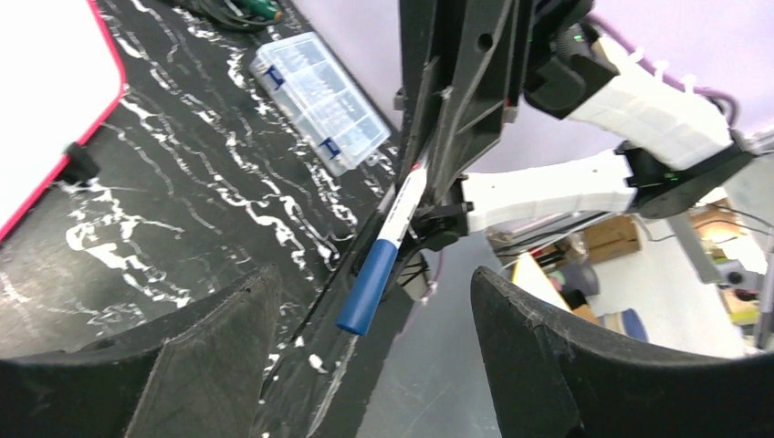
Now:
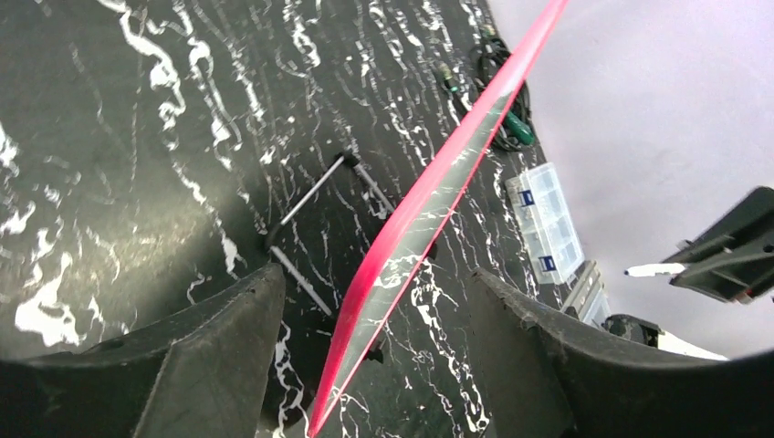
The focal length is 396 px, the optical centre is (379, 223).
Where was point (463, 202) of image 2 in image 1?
[166, 99]
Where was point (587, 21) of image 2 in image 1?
out of view
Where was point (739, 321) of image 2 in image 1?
[567, 145]
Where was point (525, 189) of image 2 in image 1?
[268, 67]
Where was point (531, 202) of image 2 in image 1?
[281, 80]
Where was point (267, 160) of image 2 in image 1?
out of view
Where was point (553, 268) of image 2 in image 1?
[338, 151]
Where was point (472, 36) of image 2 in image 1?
out of view
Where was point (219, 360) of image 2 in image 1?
on the gripper
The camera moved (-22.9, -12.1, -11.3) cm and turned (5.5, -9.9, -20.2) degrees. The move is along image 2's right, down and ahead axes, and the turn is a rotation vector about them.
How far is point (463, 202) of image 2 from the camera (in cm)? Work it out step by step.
In image 1: (166, 99)
Lens distortion: small
Corrected for the turn = (166, 99) rotated by (-5.5, 9.9, 20.2) degrees = (294, 97)
Disparity in x = 294 - 463 = -169 px
Pixels from centre = 294 - 379 = -85 px
Depth = (focal length * move right - pixels from centre * move ahead) / disparity = (396 * (-22.9) - (-85) * (-11.3)) / (-169) = (-9068.4 - 960.5) / (-169) = -10028.9 / (-169) = 59.3 cm
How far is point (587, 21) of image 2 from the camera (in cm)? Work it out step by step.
In image 1: out of view, so can't triangulate
Depth ≈ 74.7 cm
